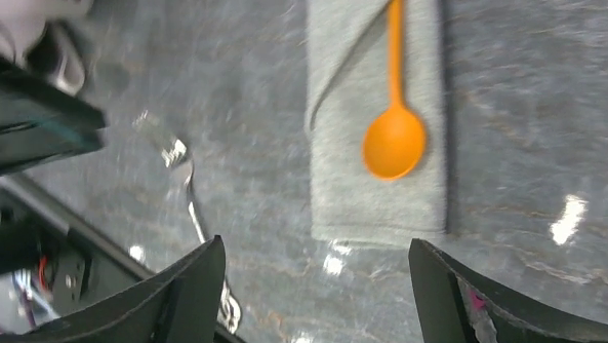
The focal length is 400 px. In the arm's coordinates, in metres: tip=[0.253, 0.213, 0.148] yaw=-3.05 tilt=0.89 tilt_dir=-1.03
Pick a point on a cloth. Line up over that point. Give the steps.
Cloth: at (359, 208)
Going straight down, the gripper lands at: (404, 212)
Error right in the image ≈ -0.032 m
Error up in the image ≈ 0.000 m
Image right, in the arm's axes = (cos(yaw), sin(yaw)) = (cos(-3.05), sin(-3.05)) = (-0.996, -0.091)
Image up, in the arm's axes = (-sin(yaw), cos(yaw)) = (0.091, -0.996)
Move = error right × image right + error up × image up = -0.032 × (-0.996, -0.091) + 0.000 × (0.091, -0.996) = (0.032, 0.003) m
Target = tip + move = (0.253, 0.213) + (0.032, 0.003) = (0.285, 0.216) m
Distance to move = √(0.032² + 0.003²) = 0.032 m
Already lined up (within 0.02 m)? 0.032 ≥ 0.02, so no
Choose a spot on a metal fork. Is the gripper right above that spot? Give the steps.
Metal fork: at (174, 152)
Going straight down, the gripper lands at: (404, 212)
Error right in the image ≈ -0.221 m
Error up in the image ≈ 0.040 m
Image right, in the arm's axes = (cos(yaw), sin(yaw)) = (cos(-3.05), sin(-3.05)) = (-0.996, -0.091)
Image up, in the arm's axes = (-sin(yaw), cos(yaw)) = (0.091, -0.996)
Move = error right × image right + error up × image up = -0.221 × (-0.996, -0.091) + 0.040 × (0.091, -0.996) = (0.224, -0.020) m
Target = tip + move = (0.253, 0.213) + (0.224, -0.020) = (0.477, 0.193) m
Distance to move = √(0.224² + (-0.020)²) = 0.225 m
Lined up (within 0.02 m)? 0.225 ≥ 0.02, so no
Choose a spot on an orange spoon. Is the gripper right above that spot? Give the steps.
Orange spoon: at (396, 139)
Going straight down, the gripper lands at: (404, 212)
Error right in the image ≈ -0.005 m
Error up in the image ≈ 0.045 m
Image right, in the arm's axes = (cos(yaw), sin(yaw)) = (cos(-3.05), sin(-3.05)) = (-0.996, -0.091)
Image up, in the arm's axes = (-sin(yaw), cos(yaw)) = (0.091, -0.996)
Move = error right × image right + error up × image up = -0.005 × (-0.996, -0.091) + 0.045 × (0.091, -0.996) = (0.009, -0.044) m
Target = tip + move = (0.253, 0.213) + (0.009, -0.044) = (0.262, 0.169) m
Distance to move = √(0.009² + (-0.044)²) = 0.045 m
Lined up (within 0.02 m)? 0.045 ≥ 0.02, so no
